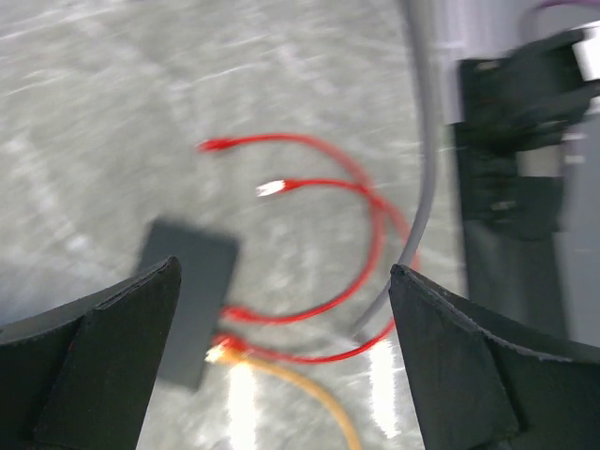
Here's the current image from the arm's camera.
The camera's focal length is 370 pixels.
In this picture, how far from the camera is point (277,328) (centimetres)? That's 40.1 cm.
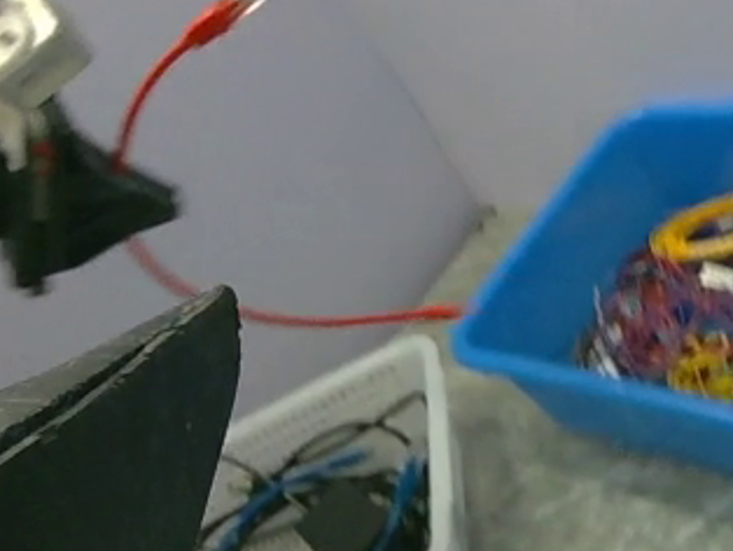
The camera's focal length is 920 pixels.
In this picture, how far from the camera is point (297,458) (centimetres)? That's 87.1 cm.
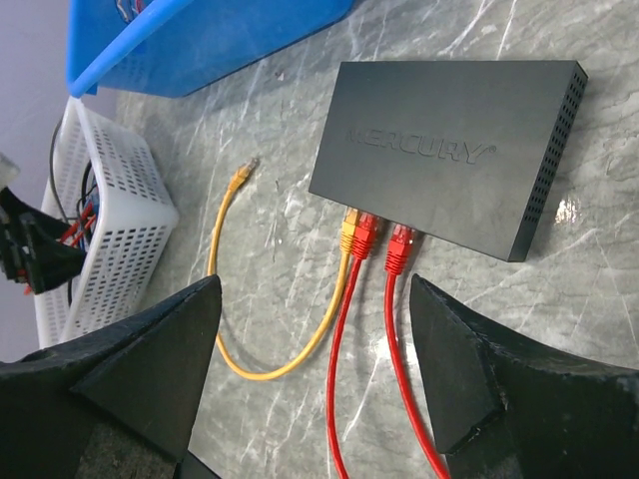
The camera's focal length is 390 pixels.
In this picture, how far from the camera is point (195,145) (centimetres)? That's 49.6 cm.
